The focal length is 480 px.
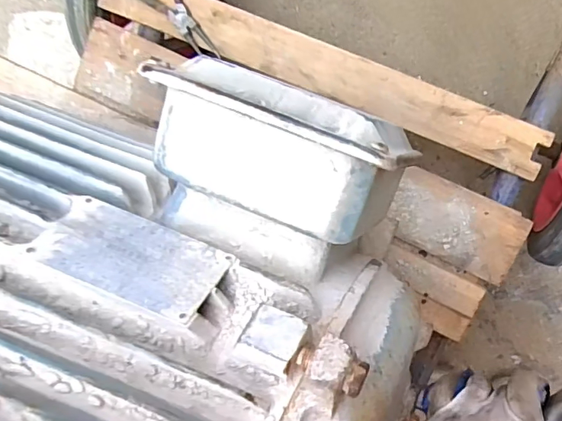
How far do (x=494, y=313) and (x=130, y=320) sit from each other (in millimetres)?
668

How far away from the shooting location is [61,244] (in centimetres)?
28.1

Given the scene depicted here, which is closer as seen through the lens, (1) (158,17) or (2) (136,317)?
(2) (136,317)

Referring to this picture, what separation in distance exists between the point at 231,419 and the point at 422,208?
0.337m

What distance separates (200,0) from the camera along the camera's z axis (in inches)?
22.14

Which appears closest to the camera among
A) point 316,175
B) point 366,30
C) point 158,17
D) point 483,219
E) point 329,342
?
point 329,342

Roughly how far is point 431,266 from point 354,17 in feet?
1.436

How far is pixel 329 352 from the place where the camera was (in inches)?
9.46

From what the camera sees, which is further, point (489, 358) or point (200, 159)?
point (489, 358)

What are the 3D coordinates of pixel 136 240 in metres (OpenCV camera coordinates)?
(-0.075, 0.017, 0.287)

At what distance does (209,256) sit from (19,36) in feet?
2.514

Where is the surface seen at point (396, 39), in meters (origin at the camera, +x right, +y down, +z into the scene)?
(0.182, -0.265, 0.745)

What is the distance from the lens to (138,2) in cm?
58.1

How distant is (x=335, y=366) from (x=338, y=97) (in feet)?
1.208

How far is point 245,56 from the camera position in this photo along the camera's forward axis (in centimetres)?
56.5

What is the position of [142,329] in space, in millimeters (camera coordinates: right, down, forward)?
(-68, 62, 268)

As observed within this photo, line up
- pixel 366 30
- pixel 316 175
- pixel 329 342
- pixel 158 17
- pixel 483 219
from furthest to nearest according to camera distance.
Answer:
pixel 366 30 > pixel 158 17 > pixel 483 219 > pixel 316 175 > pixel 329 342

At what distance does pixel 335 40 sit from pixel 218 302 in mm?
608

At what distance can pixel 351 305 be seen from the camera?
11.38 inches

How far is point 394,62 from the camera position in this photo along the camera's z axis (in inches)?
29.57

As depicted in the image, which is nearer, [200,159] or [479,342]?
[200,159]

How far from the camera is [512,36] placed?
0.682 metres

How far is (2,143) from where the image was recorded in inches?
13.81
